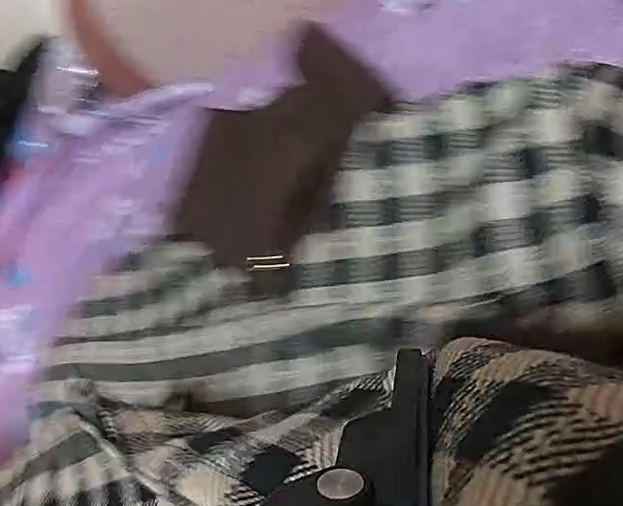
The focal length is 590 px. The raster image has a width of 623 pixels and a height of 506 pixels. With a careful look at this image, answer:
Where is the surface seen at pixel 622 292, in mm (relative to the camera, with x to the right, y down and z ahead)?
(101, 14, 172)

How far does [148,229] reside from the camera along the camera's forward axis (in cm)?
44.5

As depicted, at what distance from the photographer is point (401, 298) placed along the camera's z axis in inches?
9.42

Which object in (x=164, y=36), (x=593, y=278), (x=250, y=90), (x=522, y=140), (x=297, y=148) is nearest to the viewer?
(x=593, y=278)

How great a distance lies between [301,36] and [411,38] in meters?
0.070

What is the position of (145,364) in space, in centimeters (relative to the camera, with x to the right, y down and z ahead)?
(-9.9, 6.6, 33.2)

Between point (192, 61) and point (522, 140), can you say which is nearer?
point (522, 140)

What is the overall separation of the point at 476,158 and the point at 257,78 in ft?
0.860

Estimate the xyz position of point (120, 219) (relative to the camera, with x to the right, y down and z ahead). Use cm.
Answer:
(-16.9, -2.7, 49.4)

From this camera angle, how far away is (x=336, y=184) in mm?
289

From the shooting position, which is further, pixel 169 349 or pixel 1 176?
pixel 1 176

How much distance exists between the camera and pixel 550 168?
211mm

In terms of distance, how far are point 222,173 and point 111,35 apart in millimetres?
300

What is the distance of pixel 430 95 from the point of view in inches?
11.79

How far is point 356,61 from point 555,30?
0.105m

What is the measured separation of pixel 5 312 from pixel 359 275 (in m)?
0.475

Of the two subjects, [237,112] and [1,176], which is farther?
[1,176]

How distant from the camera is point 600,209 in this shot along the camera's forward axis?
18.7cm

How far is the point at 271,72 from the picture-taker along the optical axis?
44.7 cm

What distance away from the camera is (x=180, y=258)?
0.358m

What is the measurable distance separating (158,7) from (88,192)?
0.199 metres

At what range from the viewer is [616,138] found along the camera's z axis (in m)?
0.190

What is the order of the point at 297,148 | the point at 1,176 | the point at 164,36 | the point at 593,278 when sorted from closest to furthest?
the point at 593,278 → the point at 297,148 → the point at 164,36 → the point at 1,176
